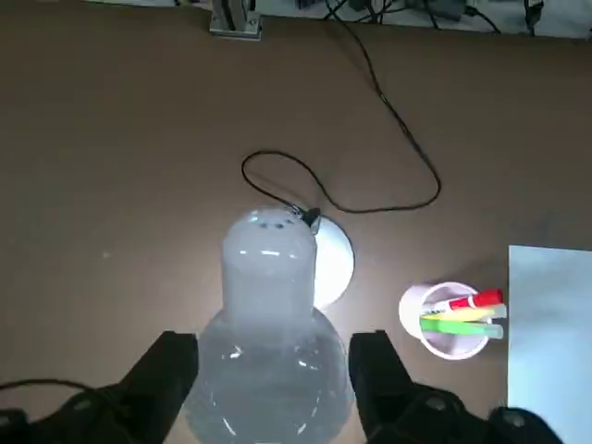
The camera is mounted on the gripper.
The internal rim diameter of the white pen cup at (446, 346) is 0.08 m.
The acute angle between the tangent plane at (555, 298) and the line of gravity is 90°.
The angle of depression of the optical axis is 82°.
